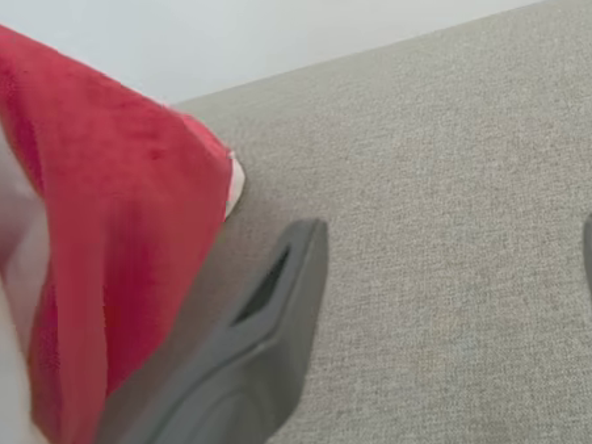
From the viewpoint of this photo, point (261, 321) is 92 mm away.
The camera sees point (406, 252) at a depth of 256 mm.
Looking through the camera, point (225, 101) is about 485 mm away.
